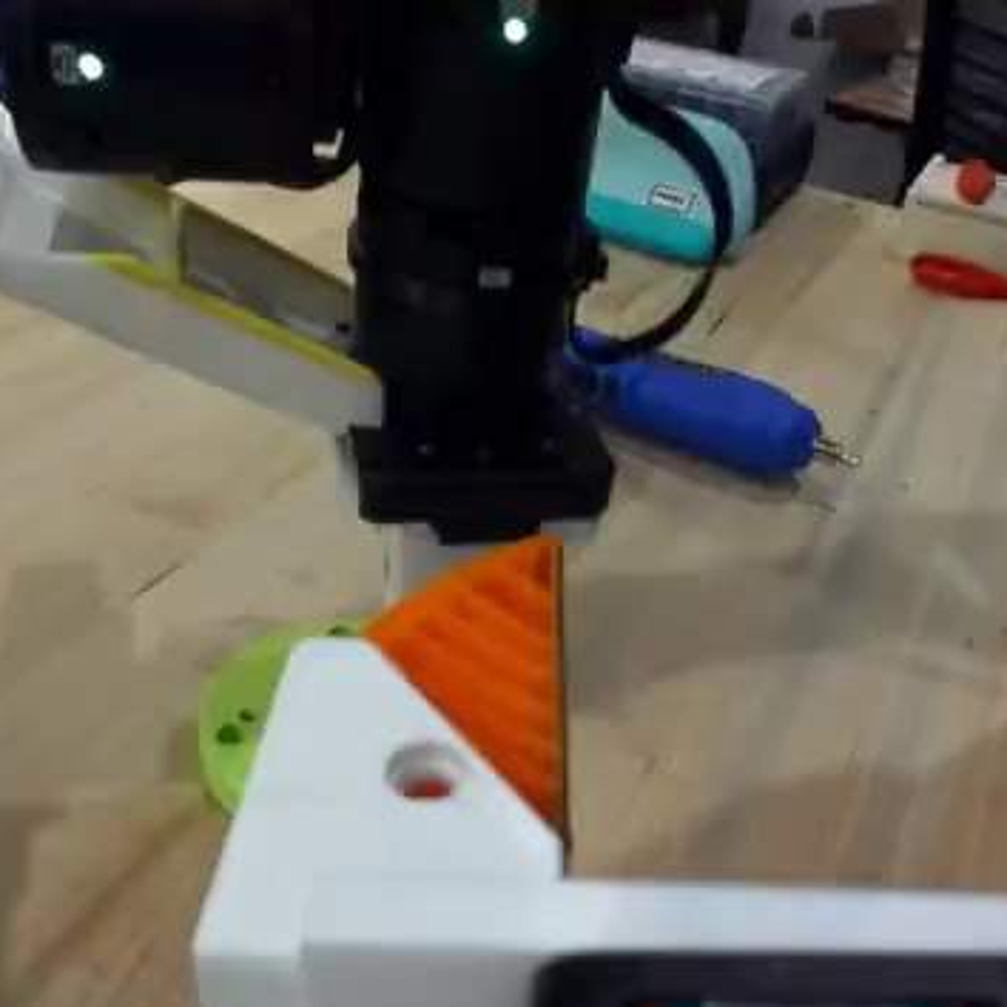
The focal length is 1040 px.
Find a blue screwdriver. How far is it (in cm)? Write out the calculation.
Position in the image: (681, 402)
Opposite edges: (696, 457), (724, 371)
Size in the image = √((724 − 696)² + (457 − 371)²) = 90 px
Actual size ≈ 4.6 cm
Depth = focal length × actual size ÷ size in the image = 1040 × 4.6 ÷ 90 = 53.2 cm
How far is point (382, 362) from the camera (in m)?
0.26
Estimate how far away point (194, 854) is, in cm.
31.9
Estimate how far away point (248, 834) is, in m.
0.10
